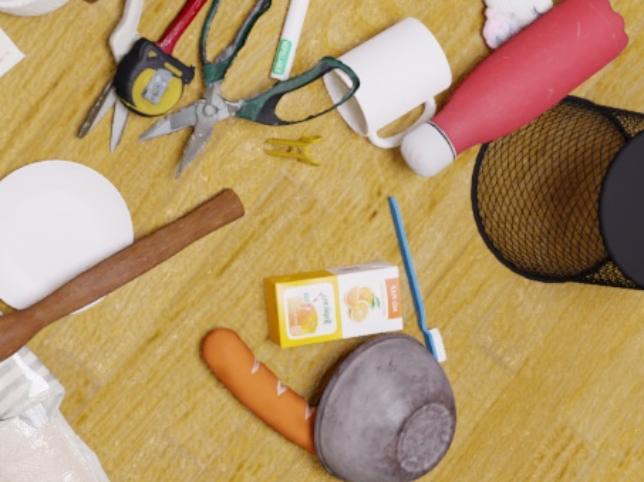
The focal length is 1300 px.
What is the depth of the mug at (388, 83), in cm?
118.5
